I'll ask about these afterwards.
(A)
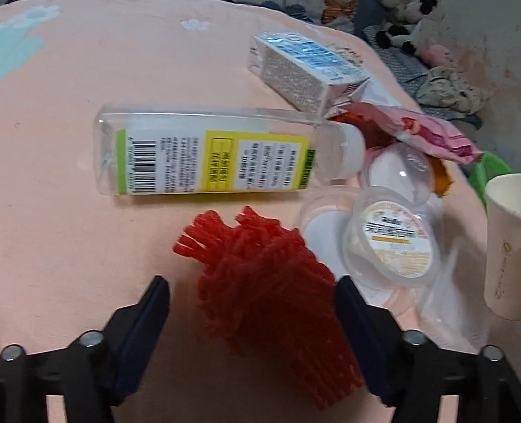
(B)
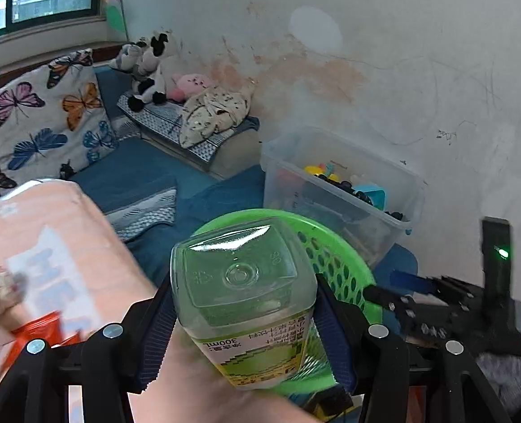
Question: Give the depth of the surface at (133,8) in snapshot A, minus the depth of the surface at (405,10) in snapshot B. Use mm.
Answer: -231 millimeters

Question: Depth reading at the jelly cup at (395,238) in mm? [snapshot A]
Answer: around 173 millimeters

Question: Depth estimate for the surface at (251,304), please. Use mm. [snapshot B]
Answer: around 97 millimeters

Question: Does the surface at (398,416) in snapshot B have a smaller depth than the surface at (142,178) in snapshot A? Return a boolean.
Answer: true

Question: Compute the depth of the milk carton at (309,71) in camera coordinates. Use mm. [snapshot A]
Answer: around 227 millimeters

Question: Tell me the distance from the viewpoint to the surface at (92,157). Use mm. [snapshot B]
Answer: around 987 millimeters

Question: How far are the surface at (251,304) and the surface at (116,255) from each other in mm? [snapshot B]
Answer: around 290 millimeters

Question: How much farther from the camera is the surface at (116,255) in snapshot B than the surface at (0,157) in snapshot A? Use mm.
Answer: 178 millimeters

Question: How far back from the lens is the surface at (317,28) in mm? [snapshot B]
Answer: around 747 millimeters

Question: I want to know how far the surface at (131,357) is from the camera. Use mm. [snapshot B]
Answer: around 65 millimeters

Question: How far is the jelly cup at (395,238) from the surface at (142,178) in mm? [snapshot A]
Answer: around 151 millimeters

